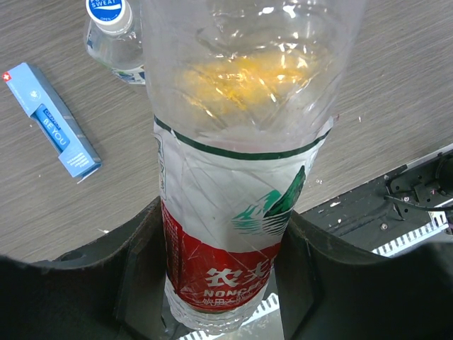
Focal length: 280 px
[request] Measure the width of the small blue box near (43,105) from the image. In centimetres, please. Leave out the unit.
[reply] 4.5
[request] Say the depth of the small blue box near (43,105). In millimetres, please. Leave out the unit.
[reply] 369
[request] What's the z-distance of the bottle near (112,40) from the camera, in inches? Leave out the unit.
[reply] 9.1
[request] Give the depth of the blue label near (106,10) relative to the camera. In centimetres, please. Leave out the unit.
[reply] 20.7
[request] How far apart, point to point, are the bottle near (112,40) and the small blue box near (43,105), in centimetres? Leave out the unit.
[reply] 20.6
